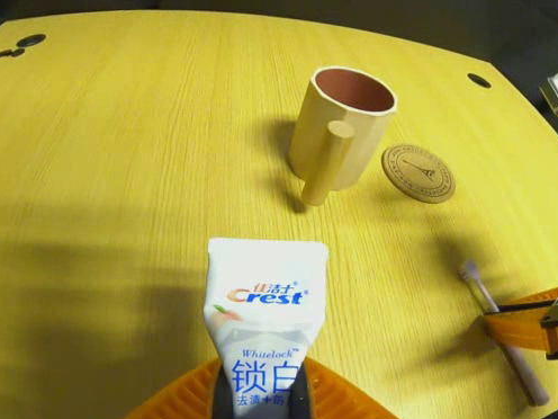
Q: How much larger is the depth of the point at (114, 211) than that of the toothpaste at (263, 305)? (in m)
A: That's about 0.157 meters.
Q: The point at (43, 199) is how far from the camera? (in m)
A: It's roughly 0.277 meters from the lens.
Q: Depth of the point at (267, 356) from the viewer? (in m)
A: Looks like 0.120 meters.
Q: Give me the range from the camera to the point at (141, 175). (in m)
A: 0.315 meters from the camera.
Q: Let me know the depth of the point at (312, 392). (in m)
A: About 0.109 meters from the camera.
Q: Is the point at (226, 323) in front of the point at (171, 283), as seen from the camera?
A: yes
